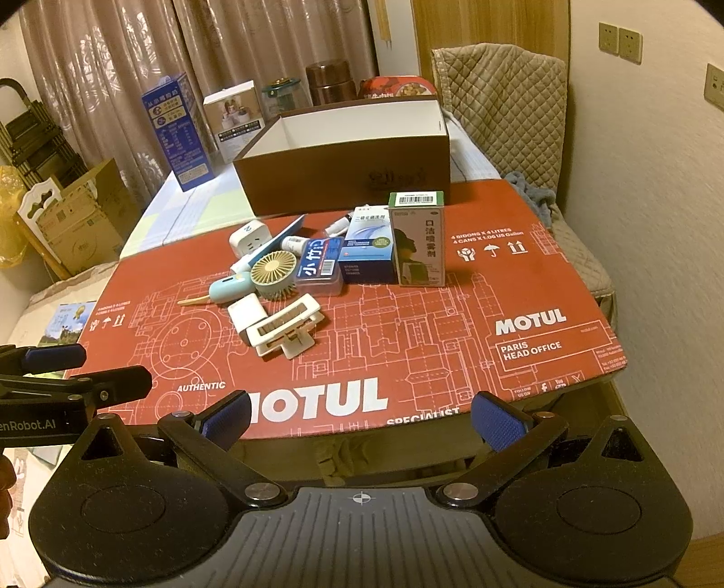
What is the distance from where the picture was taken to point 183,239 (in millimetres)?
579

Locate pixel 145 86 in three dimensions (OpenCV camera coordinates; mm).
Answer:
(-1117, -1173, 1187)

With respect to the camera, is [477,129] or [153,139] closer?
[477,129]

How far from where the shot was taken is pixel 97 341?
1.433ft

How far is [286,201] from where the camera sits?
535 millimetres

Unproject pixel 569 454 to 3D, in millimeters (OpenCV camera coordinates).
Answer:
(56, 38, 72)

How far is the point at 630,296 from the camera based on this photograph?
2.491 feet

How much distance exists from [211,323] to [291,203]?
244 millimetres

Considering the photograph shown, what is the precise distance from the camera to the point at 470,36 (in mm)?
649

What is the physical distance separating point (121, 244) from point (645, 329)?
6.212 feet

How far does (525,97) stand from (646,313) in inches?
27.25

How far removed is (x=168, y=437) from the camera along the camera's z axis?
0.074 m

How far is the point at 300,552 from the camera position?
0.137ft

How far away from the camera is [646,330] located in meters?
0.703

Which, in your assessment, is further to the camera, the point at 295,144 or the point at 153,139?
the point at 153,139

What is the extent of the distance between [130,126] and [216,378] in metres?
1.834

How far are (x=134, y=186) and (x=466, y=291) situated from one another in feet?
6.789

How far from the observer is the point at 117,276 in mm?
551

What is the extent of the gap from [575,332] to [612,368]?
0.060 m

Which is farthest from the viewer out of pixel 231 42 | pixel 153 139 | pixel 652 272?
pixel 153 139

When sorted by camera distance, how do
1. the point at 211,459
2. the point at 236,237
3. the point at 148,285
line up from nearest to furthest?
1. the point at 211,459
2. the point at 236,237
3. the point at 148,285

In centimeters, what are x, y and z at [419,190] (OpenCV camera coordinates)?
(8.8, -18.7, 48.8)
